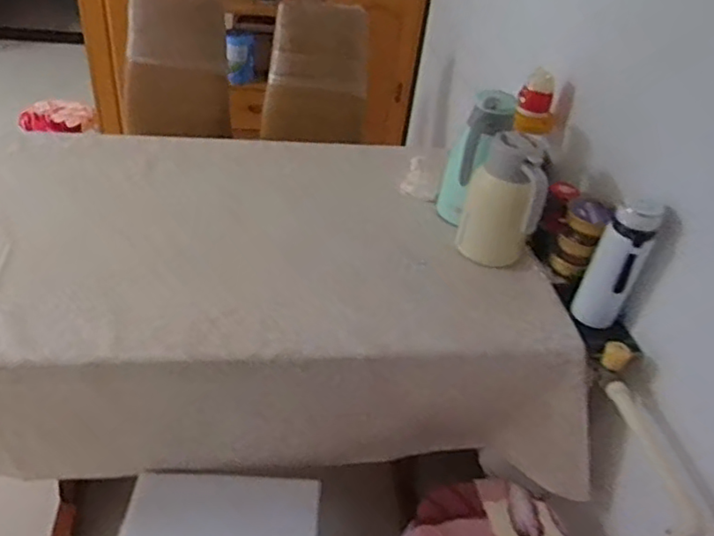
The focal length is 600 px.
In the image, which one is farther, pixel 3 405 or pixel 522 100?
pixel 522 100

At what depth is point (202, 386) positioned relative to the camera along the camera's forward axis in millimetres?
988

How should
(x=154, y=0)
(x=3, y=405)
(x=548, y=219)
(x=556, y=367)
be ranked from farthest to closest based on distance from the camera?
(x=154, y=0)
(x=548, y=219)
(x=556, y=367)
(x=3, y=405)

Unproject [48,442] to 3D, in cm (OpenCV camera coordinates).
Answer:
(-54.2, 30.7, 106.0)

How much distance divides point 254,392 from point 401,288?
12.58 inches

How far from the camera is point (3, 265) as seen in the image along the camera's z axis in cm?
108.5

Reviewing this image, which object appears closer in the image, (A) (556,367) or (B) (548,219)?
(A) (556,367)

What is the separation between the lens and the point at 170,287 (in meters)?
1.073

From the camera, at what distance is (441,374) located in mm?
1085

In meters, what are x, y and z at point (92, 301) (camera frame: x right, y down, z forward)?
(-0.450, 0.056, 1.031)

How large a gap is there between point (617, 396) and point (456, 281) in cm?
33.8

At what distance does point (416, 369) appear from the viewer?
1.058 metres

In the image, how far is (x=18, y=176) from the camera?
1289mm

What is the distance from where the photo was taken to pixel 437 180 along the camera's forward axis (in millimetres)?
1438

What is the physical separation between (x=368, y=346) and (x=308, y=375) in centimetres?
11.3

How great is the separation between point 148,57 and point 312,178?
1035 mm

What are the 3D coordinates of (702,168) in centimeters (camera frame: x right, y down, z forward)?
(65.1, -18.7, 113.7)

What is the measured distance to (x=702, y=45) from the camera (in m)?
1.099

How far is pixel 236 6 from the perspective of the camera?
8.072 ft

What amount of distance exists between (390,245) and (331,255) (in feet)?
0.393

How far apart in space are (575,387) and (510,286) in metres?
0.218

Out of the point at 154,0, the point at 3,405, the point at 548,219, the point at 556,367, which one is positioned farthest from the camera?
the point at 154,0
